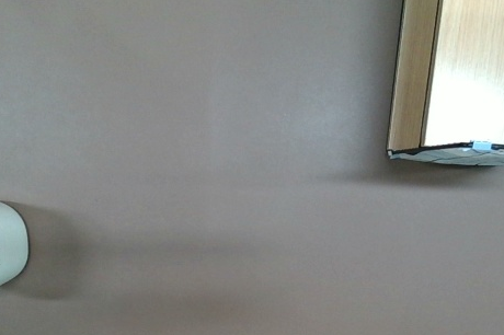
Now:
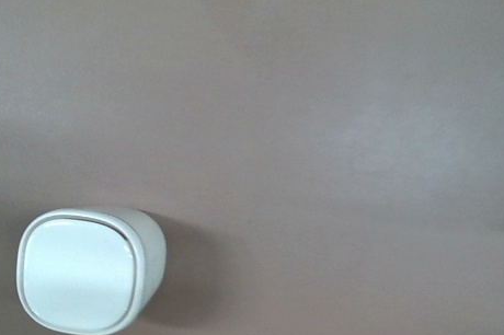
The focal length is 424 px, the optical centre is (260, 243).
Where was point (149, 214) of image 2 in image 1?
[9, 203]
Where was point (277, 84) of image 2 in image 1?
[98, 76]
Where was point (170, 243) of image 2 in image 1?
[31, 227]
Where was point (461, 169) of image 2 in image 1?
[272, 130]
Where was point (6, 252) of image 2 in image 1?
out of view
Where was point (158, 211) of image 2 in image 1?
[17, 200]
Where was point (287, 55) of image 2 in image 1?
[102, 49]
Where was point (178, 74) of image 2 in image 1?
[13, 79]
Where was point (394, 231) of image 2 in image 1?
[222, 194]
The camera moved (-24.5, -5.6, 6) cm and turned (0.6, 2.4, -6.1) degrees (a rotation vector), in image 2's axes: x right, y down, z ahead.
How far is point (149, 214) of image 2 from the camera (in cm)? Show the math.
Same point in image 1: (9, 203)
Lens distortion: small
Without the rotation = (9, 203) rotated by (-0.6, -2.4, 6.1) degrees = (-10, 178)
Disparity in x = -10 − 149 = -159 px
Pixels from centre = -10 − 260 = -270 px
Depth = (focal length × move right − pixels from centre × move ahead) ÷ disparity = (424 × (-24.5) − (-270) × 6) ÷ (-159) = (-10388 − (-1620)) ÷ (-159) = -8768 ÷ (-159) = 55.1 cm
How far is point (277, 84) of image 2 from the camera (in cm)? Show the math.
Same point in image 1: (98, 76)
Lens distortion: small
Without the rotation = (98, 76) rotated by (-0.6, -2.4, 6.1) degrees = (97, 61)
Disparity in x = 97 − 277 = -180 px
Pixels from centre = 97 − 260 = -163 px
Depth = (focal length × move right − pixels from centre × move ahead) ÷ disparity = (424 × (-24.5) − (-163) × 6) ÷ (-180) = (-10388 − (-978)) ÷ (-180) = -9410 ÷ (-180) = 52.3 cm
